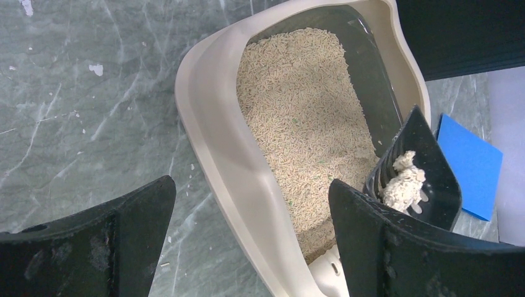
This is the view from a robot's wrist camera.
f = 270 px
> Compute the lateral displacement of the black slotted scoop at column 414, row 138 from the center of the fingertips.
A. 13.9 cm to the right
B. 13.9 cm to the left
A.
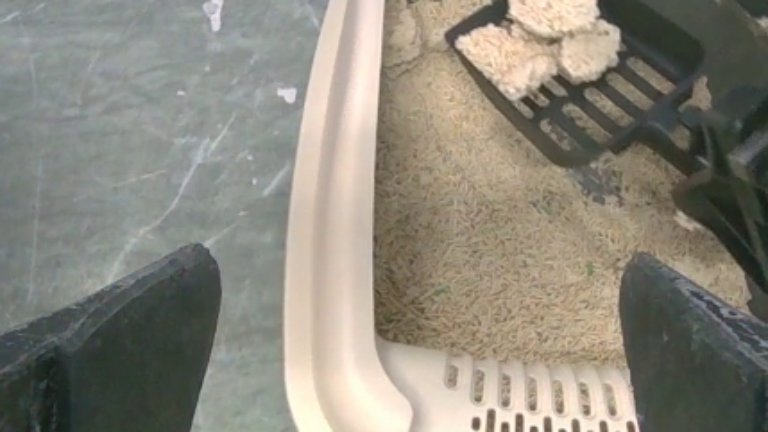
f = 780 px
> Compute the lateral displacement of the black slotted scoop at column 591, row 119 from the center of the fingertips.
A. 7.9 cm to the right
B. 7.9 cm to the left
A.
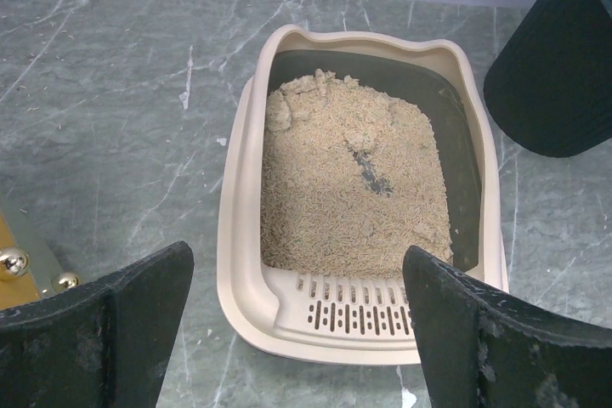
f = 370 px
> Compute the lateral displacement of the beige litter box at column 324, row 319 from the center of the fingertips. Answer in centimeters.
1.6 cm to the right.
